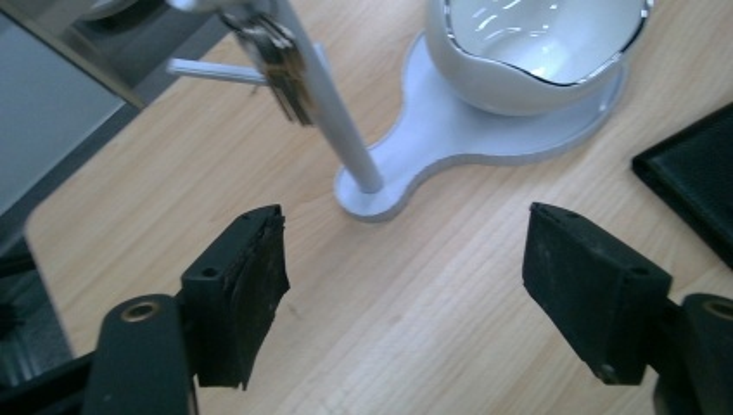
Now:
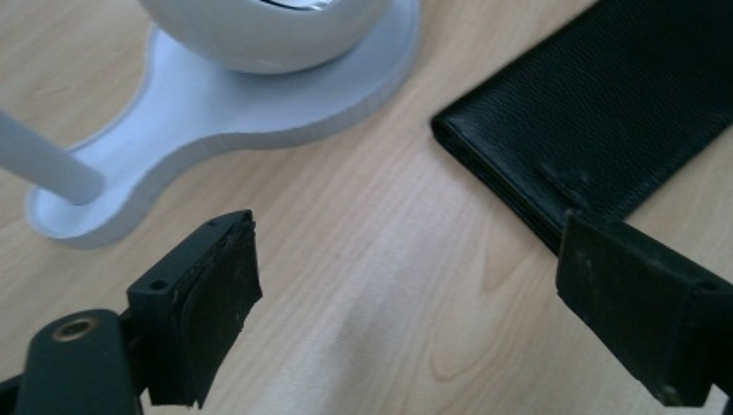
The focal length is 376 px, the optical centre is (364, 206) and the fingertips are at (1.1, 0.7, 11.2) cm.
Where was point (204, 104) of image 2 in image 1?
[449, 129]
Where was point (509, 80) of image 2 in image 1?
[709, 130]
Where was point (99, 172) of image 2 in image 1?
[380, 171]
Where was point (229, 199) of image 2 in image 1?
[467, 200]
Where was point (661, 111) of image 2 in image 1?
out of view
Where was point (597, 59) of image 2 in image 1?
out of view
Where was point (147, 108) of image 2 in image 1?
[408, 127]
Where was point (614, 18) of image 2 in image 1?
out of view
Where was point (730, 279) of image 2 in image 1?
out of view
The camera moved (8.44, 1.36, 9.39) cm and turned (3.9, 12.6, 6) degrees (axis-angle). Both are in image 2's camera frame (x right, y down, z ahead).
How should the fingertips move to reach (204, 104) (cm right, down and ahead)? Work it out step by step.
In image 1: (449, 129)
Lens distortion: small
Without the rotation = (449, 129) rotated by (-3.9, -12.6, -6) degrees = (358, 153)
Parallax in x = 358 - 204 = 154 px
Pixels from centre = 358 - 364 = -6 px
Depth = (focal length * move right - pixels from centre * move ahead) / parallax = (376 * 8.44 - (-6) * 9.39) / 154 = (3173.44 - (-56.34)) / 154 = 3229.78 / 154 = 21.0 cm
Right of the camera = (x - centre x) * depth / focal length = (204 - 364) * 21.0 / 376 = -8.9 cm
Down from the camera = (y - centre y) * depth / focal length = (104 - 206) * 21.0 / 376 = -5.7 cm
Offset = (right, down, depth) - fingertips = (-8.9, -5.7, 21.0) - (1.1, 0.7, 11.2) = (-10.0, -6.4, 9.8) cm
Would the fingertips close on that exact spot? no
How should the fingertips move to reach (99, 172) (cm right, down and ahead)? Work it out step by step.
In image 1: (380, 171)
Lens distortion: small
Without the rotation = (380, 171) rotated by (-3.9, -12.6, -6) degrees = (294, 199)
Parallax in x = 294 - 99 = 195 px
Pixels from centre = 294 - 364 = -70 px
Depth = (focal length * move right - pixels from centre * move ahead) / parallax = (376 * 8.44 - (-70) * 9.39) / 195 = (3173.44 - (-657.3)) / 195 = 3830.74 / 195 = 19.6 cm
Right of the camera ~ -14.0 cm
Down from the camera ~ -1.8 cm
Offset = (right, down, depth) - fingertips = (-14.0, -1.8, 19.6) - (1.1, 0.7, 11.2) = (-15.1, -2.5, 8.4) cm
Would the fingertips close on that exact spot? no
